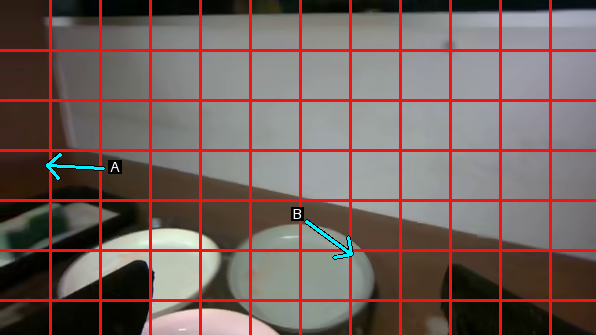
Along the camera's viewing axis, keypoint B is 454 millimeters out.
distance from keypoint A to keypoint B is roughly 845 millimeters
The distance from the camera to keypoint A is 808 millimeters.
